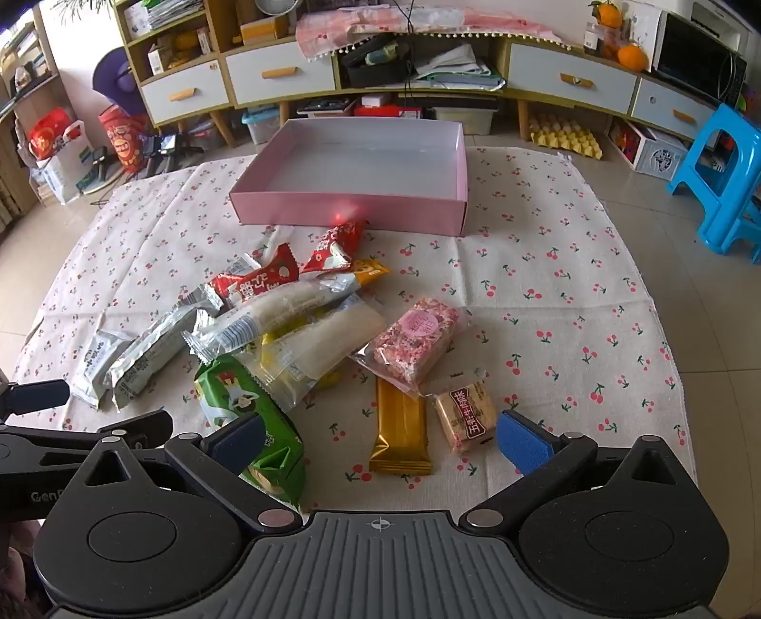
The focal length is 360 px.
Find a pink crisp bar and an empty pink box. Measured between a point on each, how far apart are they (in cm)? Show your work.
Pink crisp bar: pixel (416, 341), depth ~ 24.4 cm
Empty pink box: pixel (352, 210), depth ~ 33.9 cm
Gap across the image ~ 13.7 cm
Depth gap = 33.9 - 24.4 = 9.5 cm
Total distance = sqrt(gap across the image**2 + depth gap**2) = sqrt(13.7**2 + 9.5**2) = 16.7 cm
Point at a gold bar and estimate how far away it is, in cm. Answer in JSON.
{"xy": [401, 429], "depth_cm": 23.0}
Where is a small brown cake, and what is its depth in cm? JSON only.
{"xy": [464, 414], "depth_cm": 22.3}
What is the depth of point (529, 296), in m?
0.300
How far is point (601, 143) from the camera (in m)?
1.100
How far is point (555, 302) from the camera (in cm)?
29.4
